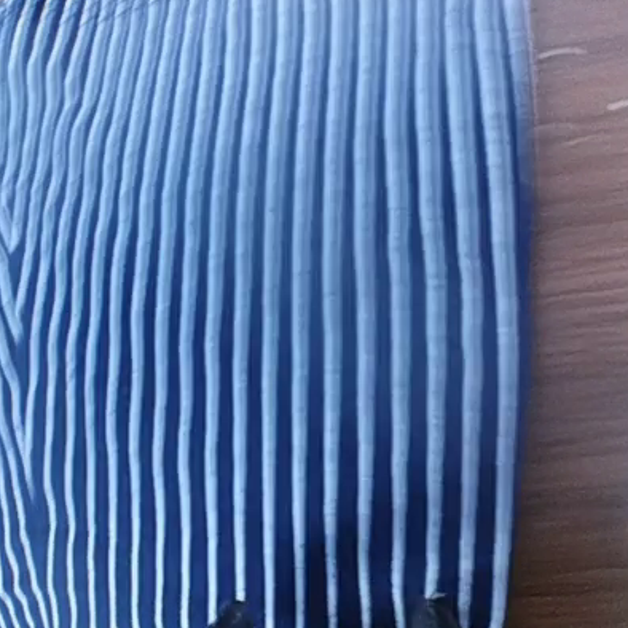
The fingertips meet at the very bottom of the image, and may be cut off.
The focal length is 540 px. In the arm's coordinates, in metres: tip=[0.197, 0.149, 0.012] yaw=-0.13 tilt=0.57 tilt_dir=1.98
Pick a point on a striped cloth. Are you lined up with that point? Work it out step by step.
Striped cloth: at (166, 247)
Spot straight below the gripper: (348, 607)
Offset right in the image: about -0.041 m
Offset up in the image: about 0.078 m
Image right, in the arm's axes = (cos(yaw), sin(yaw)) = (cos(-0.13), sin(-0.13)) = (0.992, -0.130)
Image up, in the arm's axes = (-sin(yaw), cos(yaw)) = (0.130, 0.992)
Move = offset right * image right + offset up * image up = -0.041 * (0.992, -0.130) + 0.078 * (0.130, 0.992) = (-0.031, 0.083) m
Target = tip + move = (0.197, 0.149) + (-0.031, 0.083) = (0.166, 0.232) m
Distance to move = sqrt((-0.031)^2 + 0.083^2) = 0.089 m
Lined up (within 0.02 m)? 0.089 >= 0.02, so no
